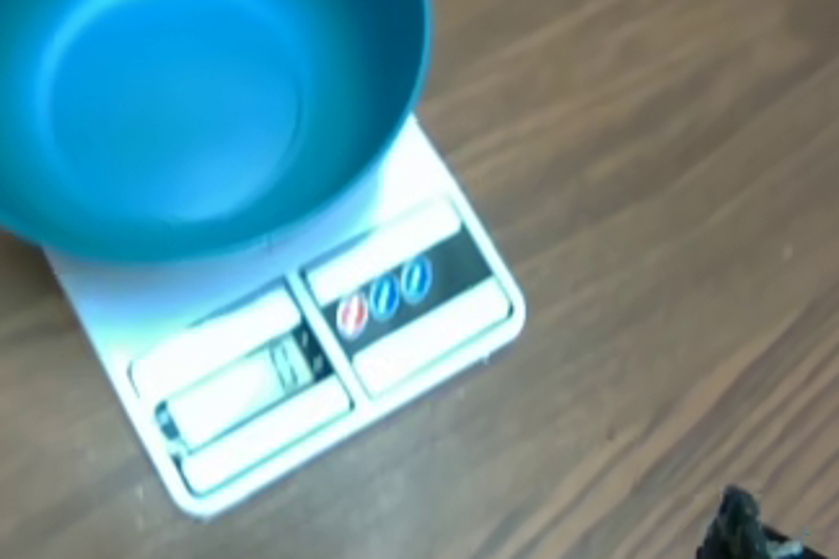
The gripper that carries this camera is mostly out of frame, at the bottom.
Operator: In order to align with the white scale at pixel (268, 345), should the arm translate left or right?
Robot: left
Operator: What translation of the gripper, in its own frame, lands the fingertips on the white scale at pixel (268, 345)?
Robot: 1.5 cm left; 9.5 cm down; 19.7 cm forward
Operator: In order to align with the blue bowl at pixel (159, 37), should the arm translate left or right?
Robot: left
